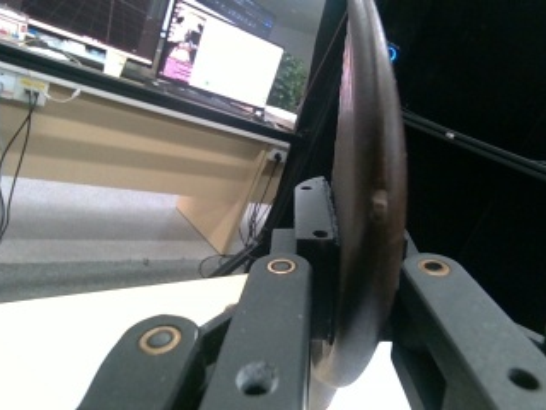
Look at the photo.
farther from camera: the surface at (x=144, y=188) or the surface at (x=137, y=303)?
the surface at (x=144, y=188)
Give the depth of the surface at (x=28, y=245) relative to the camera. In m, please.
approximately 1.57 metres
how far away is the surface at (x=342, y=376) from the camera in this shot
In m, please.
approximately 0.08 metres
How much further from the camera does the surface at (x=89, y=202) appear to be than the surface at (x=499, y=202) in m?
approximately 0.98 metres
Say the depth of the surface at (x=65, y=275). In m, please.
approximately 1.49 metres
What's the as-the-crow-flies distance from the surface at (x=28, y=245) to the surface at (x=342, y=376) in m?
approximately 1.81 metres
